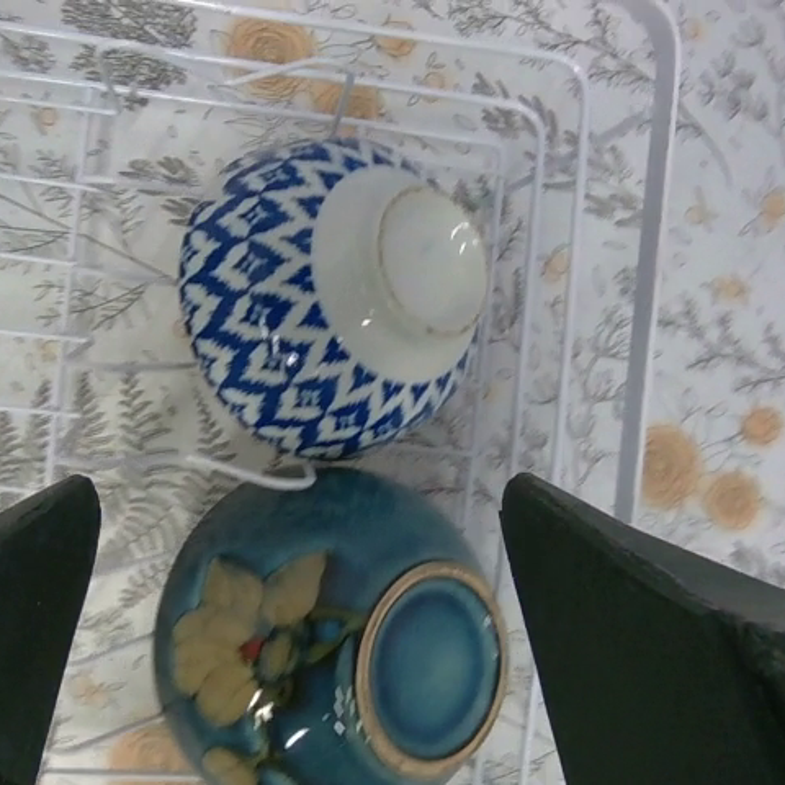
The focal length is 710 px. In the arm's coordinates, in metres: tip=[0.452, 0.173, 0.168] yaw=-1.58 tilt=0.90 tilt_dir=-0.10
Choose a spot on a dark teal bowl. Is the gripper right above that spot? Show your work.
Dark teal bowl: pixel (300, 622)
Going straight down, the gripper lands at: (262, 450)
Error right in the image ≈ 0.005 m
Error up in the image ≈ -0.042 m
Image right, in the arm's axes = (cos(yaw), sin(yaw)) = (cos(-1.58), sin(-1.58)) = (-0.009, -1.000)
Image up, in the arm's axes = (-sin(yaw), cos(yaw)) = (1.000, -0.009)
Move = error right · image right + error up · image up = 0.005 · (-0.009, -1.000) + (-0.042) · (1.000, -0.009) = (-0.042, -0.005) m
Goal = tip + move = (0.452, 0.173) + (-0.042, -0.005) = (0.410, 0.168) m
Length of the move = √((-0.042)² + (-0.005)²) = 0.042 m
Lined up (within 0.02 m)? 0.042 ≥ 0.02, so no
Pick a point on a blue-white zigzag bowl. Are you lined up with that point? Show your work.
Blue-white zigzag bowl: pixel (329, 318)
Going straight down, the gripper lands at: (262, 450)
Error right in the image ≈ 0.015 m
Error up in the image ≈ 0.044 m
Image right, in the arm's axes = (cos(yaw), sin(yaw)) = (cos(-1.58), sin(-1.58)) = (-0.009, -1.000)
Image up, in the arm's axes = (-sin(yaw), cos(yaw)) = (1.000, -0.009)
Move = error right · image right + error up · image up = 0.015 · (-0.009, -1.000) + 0.044 · (1.000, -0.009) = (0.044, -0.015) m
Goal = tip + move = (0.452, 0.173) + (0.044, -0.015) = (0.496, 0.158) m
Length of the move = √(0.044² + (-0.015)²) = 0.046 m
Lined up (within 0.02 m)? 0.046 ≥ 0.02, so no
